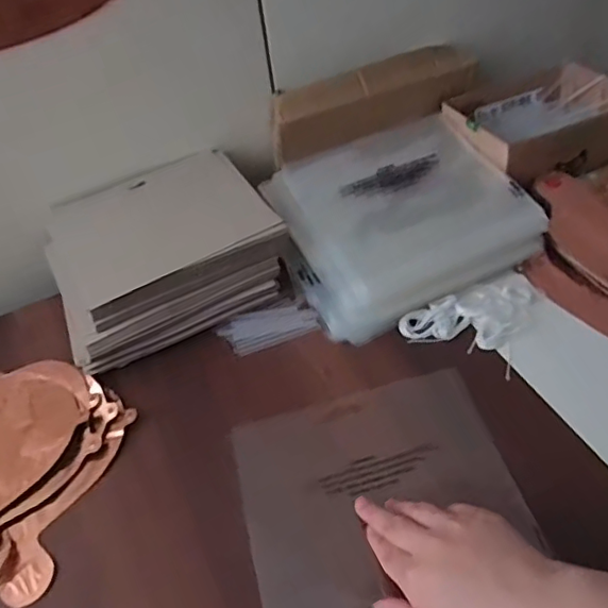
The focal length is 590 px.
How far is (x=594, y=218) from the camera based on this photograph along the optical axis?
59.1cm

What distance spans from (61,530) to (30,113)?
443 mm

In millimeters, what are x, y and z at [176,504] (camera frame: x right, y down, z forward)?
(-97, 152, 452)

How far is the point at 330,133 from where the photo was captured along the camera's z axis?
0.652 m

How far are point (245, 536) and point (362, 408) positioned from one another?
0.138 metres

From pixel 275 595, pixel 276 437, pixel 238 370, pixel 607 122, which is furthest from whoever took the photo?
pixel 607 122

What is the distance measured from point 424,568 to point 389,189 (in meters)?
0.389

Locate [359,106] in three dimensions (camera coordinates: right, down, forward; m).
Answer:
(0.061, -0.215, 0.649)

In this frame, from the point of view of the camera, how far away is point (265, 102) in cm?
70.3

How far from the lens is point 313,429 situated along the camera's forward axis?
489mm

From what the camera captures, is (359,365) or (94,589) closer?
(94,589)

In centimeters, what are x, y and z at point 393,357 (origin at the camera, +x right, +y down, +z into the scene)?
(8.0, 4.8, 53.1)

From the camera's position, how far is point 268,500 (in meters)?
0.452

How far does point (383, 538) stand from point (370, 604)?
4.2 cm

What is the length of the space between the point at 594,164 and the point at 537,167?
0.059 m

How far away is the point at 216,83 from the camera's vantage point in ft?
2.293

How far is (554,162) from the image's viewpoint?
664 mm

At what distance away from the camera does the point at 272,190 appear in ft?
2.110

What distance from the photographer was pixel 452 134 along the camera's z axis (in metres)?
0.665

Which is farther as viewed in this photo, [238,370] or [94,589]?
[238,370]

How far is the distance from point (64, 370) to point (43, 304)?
0.101 m

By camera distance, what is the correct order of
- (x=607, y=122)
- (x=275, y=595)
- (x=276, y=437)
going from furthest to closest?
(x=607, y=122)
(x=276, y=437)
(x=275, y=595)

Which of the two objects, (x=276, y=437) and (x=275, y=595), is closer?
(x=275, y=595)
